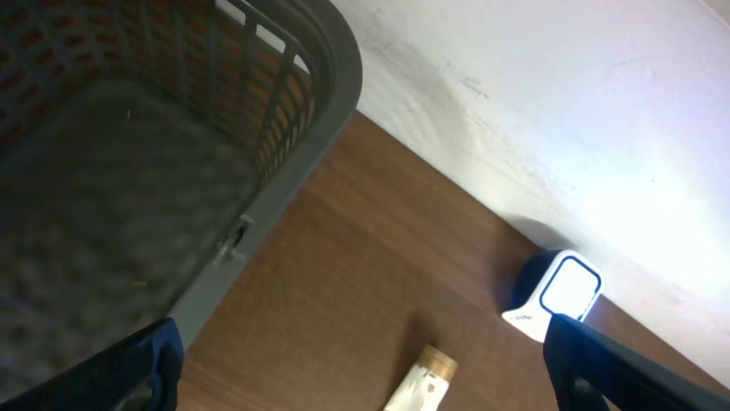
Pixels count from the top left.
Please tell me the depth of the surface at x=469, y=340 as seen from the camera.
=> 0.54 m
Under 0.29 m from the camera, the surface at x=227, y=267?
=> yes
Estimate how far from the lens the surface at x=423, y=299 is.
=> 0.53 m
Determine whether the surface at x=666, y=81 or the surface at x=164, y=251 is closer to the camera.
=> the surface at x=666, y=81
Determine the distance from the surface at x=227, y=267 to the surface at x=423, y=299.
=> 0.38 m
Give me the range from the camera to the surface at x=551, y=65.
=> 0.36 m
